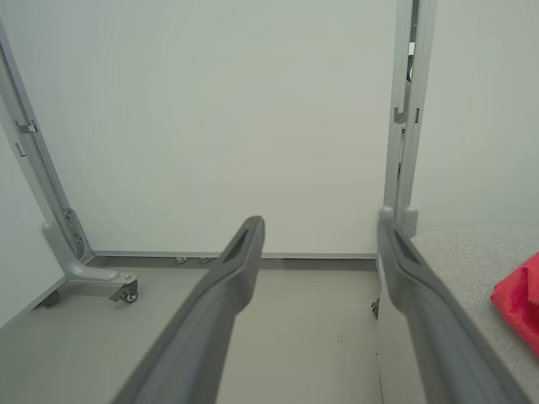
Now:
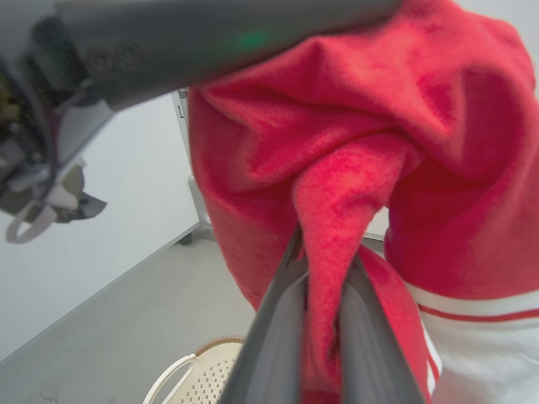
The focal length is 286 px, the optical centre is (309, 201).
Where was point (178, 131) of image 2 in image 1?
[23, 172]
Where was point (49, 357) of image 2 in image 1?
out of view
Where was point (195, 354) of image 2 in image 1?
out of view
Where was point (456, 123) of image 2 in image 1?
moved
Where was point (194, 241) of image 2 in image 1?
[62, 300]
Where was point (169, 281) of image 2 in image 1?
[35, 356]
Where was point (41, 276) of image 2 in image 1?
out of view
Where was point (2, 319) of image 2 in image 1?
out of view
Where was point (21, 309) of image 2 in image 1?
out of view
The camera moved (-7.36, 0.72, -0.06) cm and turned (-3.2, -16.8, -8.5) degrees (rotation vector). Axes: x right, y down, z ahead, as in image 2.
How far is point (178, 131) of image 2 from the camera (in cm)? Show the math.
Match in image 1: (23, 172)
Lens distortion: too large to triangulate
Depth ≈ 85.6 cm
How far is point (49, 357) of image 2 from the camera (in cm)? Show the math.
Match in image 1: out of view, so can't triangulate
Depth ≈ 65.2 cm
